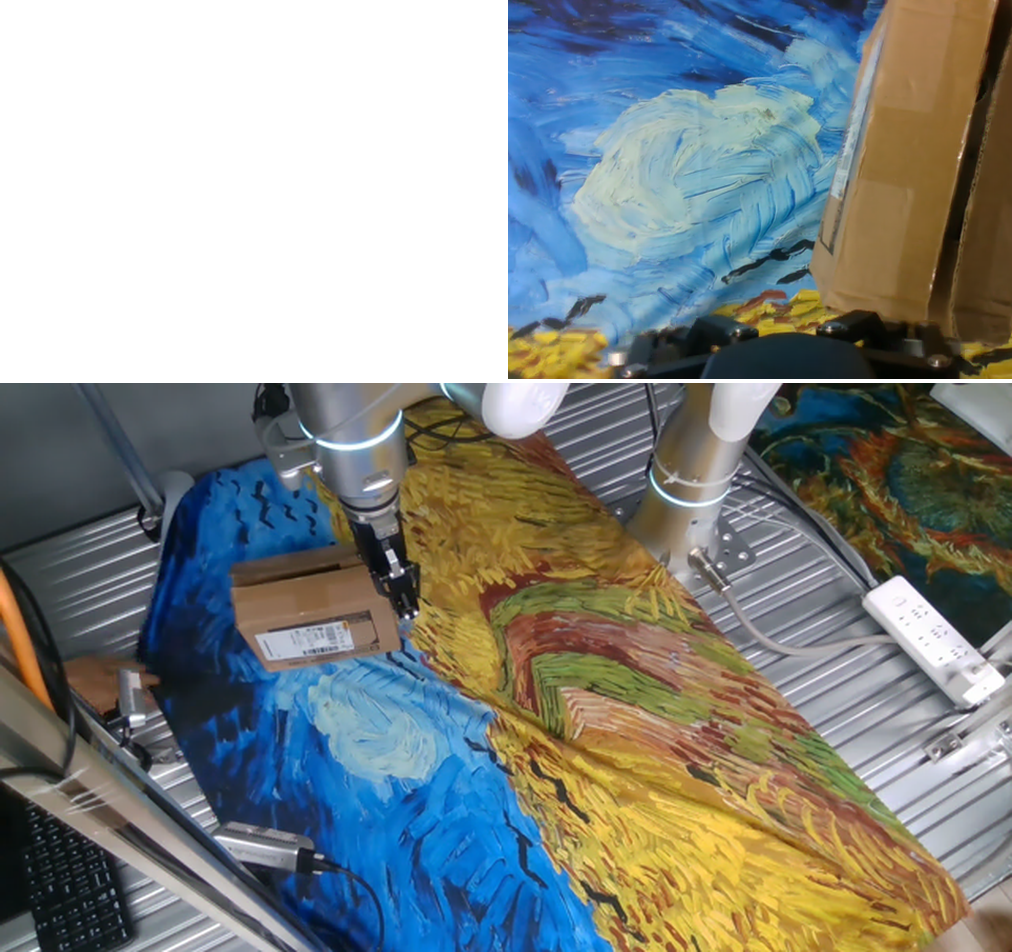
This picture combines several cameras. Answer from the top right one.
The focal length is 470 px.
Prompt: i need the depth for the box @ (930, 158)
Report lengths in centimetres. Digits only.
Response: 26.5

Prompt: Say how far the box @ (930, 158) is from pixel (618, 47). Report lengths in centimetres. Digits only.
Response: 29.6

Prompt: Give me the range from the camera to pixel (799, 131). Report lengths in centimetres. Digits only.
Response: 41.6

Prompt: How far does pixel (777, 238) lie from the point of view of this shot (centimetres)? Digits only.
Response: 41.5

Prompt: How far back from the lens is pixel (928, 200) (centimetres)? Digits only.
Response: 26.5

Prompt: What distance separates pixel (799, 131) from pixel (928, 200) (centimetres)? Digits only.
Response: 17.4

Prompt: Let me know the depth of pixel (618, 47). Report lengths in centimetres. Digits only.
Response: 42.6

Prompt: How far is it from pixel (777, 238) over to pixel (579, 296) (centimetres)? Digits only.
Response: 18.2

